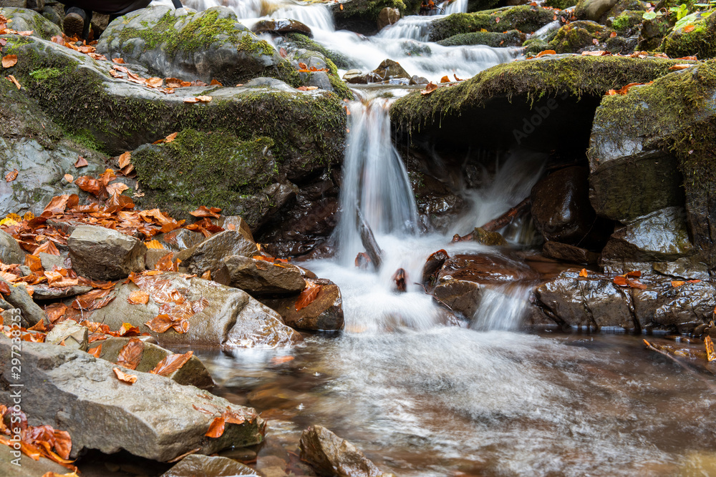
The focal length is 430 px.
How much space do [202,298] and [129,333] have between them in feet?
2.22

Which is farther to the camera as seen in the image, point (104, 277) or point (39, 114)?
point (39, 114)

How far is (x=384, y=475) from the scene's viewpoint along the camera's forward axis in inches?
77.5

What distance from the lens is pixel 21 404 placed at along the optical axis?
1973mm

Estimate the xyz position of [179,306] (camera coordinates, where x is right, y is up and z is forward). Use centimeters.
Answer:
(-160, -61, 387)

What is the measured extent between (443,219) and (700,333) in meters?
3.71

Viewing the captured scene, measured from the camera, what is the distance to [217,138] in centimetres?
577

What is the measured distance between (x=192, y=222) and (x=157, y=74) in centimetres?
263

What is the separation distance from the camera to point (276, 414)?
106 inches

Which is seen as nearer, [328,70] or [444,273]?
[444,273]

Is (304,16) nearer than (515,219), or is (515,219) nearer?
(515,219)

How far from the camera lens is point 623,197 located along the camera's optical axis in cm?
480

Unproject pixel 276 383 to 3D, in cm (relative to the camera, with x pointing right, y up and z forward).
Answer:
(-60, -106, 315)

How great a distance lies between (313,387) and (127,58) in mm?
5999

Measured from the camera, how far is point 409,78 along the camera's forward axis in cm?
884

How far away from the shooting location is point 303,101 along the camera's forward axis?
5.77m

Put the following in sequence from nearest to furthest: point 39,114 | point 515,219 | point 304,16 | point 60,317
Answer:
point 60,317, point 39,114, point 515,219, point 304,16

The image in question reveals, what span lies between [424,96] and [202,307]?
4.16 metres

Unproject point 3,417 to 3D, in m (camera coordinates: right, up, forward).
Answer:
(-1.56, -0.79, 1.90)

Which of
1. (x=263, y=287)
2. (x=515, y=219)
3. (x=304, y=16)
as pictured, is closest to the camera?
(x=263, y=287)

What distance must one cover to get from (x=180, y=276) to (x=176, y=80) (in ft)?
11.5

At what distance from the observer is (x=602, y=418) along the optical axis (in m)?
2.77

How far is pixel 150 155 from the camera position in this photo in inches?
222
